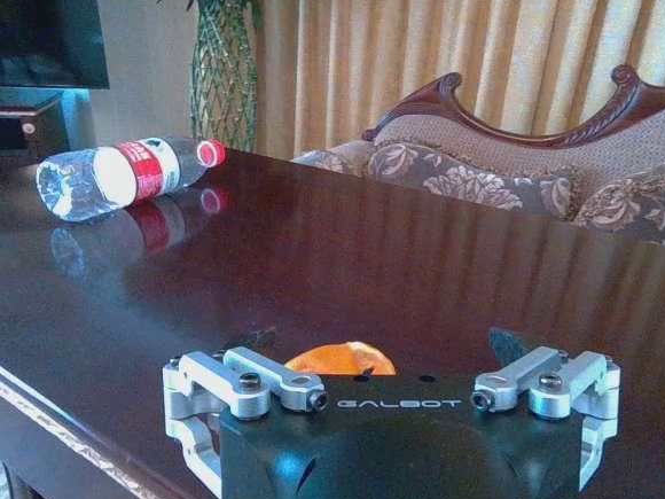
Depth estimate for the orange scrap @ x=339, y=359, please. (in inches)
about 9.1 in
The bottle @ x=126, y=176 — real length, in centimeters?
about 20.4 cm
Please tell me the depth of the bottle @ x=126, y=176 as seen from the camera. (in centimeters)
about 43.8 cm
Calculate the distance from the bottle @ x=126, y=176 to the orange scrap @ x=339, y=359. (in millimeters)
about 325 mm
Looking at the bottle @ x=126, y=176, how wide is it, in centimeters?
about 6.0 cm
